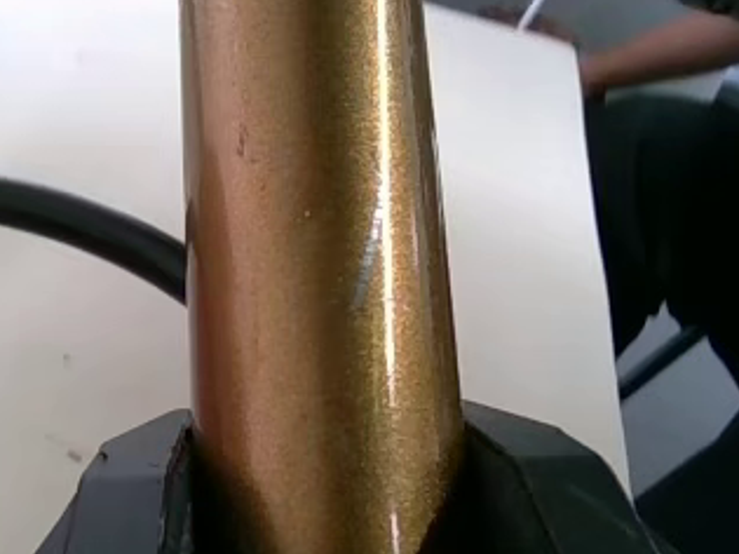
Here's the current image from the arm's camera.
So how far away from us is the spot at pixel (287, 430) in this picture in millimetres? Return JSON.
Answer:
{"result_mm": 79}
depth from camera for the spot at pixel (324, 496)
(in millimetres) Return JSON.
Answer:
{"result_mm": 77}
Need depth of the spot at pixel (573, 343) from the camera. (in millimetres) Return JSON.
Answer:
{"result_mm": 359}
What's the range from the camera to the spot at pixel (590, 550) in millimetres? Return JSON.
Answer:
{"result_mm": 67}
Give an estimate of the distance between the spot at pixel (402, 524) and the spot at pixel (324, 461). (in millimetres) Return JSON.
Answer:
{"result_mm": 8}
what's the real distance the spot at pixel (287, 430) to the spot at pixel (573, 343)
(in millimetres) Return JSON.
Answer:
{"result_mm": 292}
